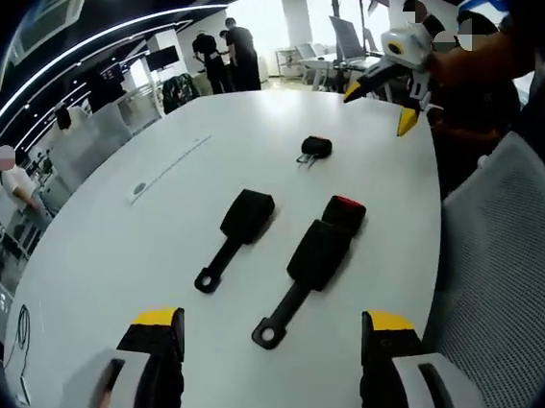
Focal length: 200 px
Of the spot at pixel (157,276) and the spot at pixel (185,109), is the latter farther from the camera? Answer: Yes
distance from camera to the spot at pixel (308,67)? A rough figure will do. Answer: 197 cm
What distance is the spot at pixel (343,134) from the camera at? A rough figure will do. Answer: 42 cm
